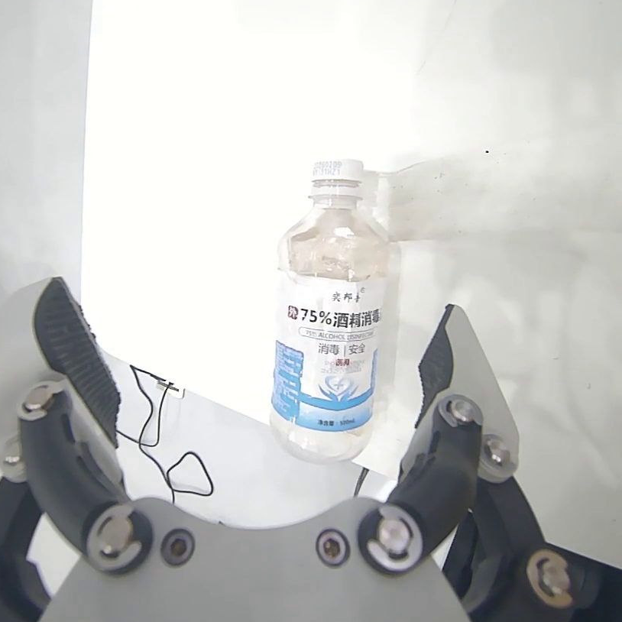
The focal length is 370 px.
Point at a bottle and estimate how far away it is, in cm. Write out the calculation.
Location: (332, 257)
Opposite edges: (322, 461), (337, 160)
Apparent size = sqrt((337 - 322)^2 + (461 - 160)^2) = 301 px
True size: about 17.3 cm
Distance = focal length * true size / apparent size = 370 * 17.3 / 301 = 21.3 cm
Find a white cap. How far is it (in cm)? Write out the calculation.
Location: (325, 170)
Opposite edges: (312, 170), (362, 171)
Apparent size = sqrt((362 - 312)^2 + (171 - 170)^2) = 50 px
True size: about 2.7 cm
Distance = focal length * true size / apparent size = 370 * 2.7 / 50 = 20.0 cm
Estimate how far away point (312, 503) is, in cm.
103.9
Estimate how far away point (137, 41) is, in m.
0.285
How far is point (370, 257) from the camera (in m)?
0.202
